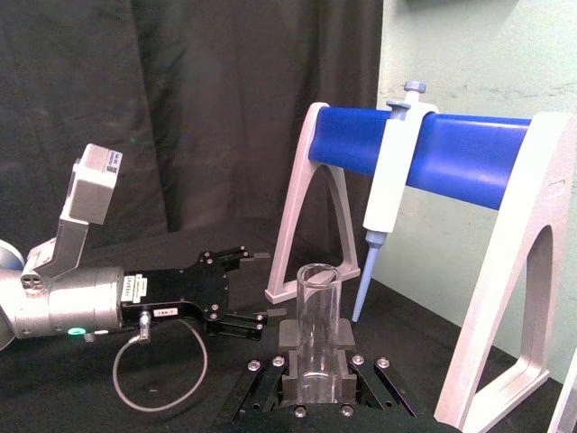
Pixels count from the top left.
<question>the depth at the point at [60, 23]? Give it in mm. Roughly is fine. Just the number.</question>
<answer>553</answer>
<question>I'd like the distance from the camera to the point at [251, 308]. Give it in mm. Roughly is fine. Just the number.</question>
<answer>508</answer>
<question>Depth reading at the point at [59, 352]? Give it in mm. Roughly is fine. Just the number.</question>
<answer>420</answer>
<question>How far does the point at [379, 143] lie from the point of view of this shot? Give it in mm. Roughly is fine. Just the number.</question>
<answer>369</answer>
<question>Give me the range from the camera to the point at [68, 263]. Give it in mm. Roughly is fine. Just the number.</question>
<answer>276</answer>
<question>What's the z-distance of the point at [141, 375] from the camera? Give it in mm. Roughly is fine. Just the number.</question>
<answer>385</answer>
